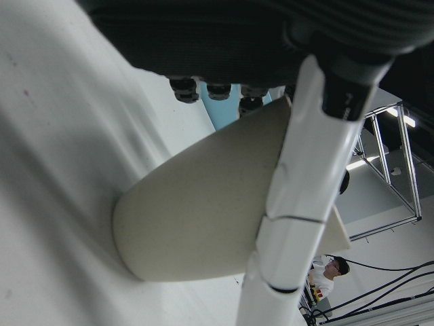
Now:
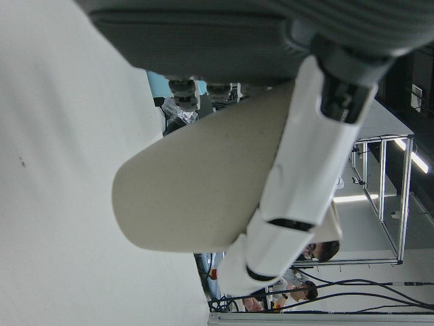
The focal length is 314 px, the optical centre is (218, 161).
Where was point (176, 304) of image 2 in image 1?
out of view
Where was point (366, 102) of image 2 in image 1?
on the gripper
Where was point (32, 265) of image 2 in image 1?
out of view
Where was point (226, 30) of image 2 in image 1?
on the gripper
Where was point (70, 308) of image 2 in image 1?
out of view
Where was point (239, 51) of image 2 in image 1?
on the gripper
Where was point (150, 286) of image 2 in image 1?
out of view
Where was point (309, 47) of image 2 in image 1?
on the gripper
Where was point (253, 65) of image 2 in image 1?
on the gripper
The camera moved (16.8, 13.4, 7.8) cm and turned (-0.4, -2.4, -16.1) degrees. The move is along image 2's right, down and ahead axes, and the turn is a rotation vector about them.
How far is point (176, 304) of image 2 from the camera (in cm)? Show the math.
Same point in image 1: out of view, so can't triangulate
Depth by eye: about 58.3 cm
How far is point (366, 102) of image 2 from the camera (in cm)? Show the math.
Same point in image 1: it moves with the camera, so can't triangulate
Depth by eye: about 9.2 cm
